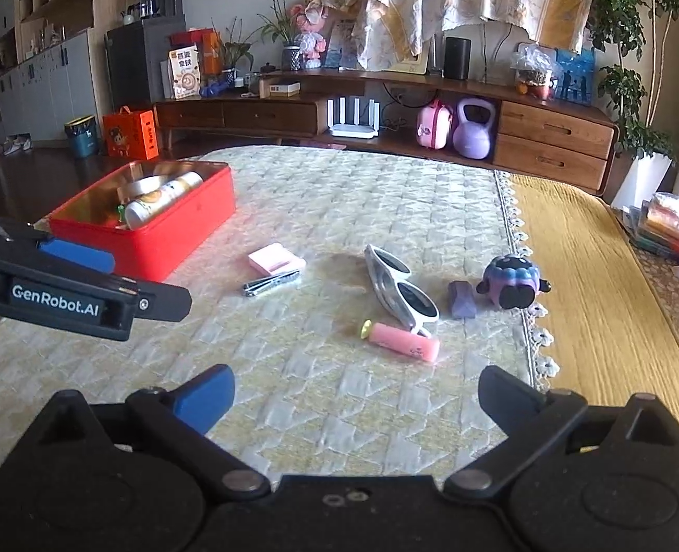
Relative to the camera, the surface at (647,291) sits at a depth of 0.338 m.
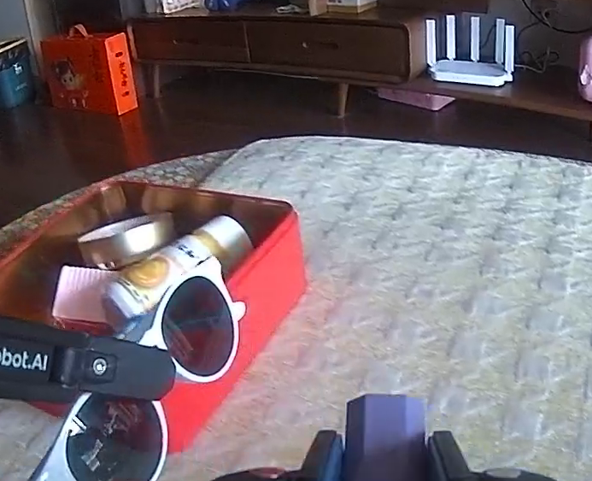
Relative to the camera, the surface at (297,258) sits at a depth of 0.427 m.
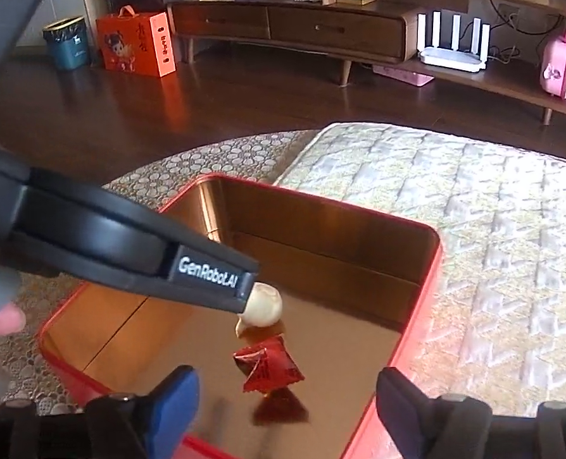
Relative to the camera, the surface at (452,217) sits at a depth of 0.377 m.
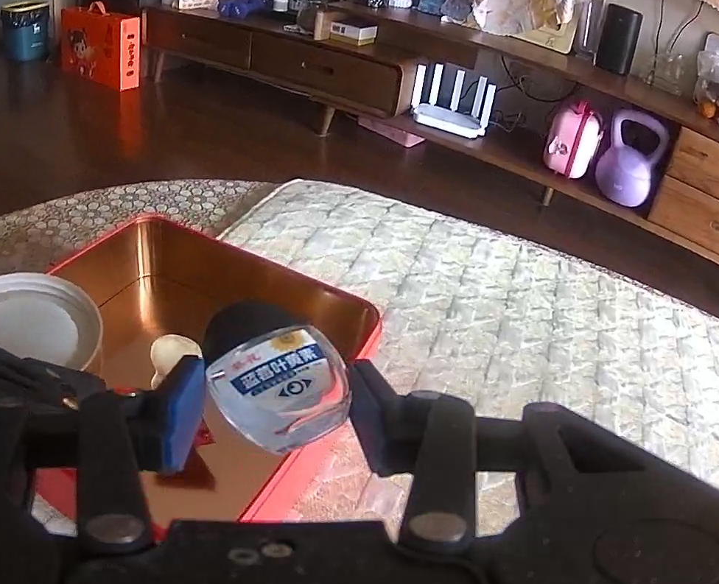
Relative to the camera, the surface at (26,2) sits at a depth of 2.130 m.
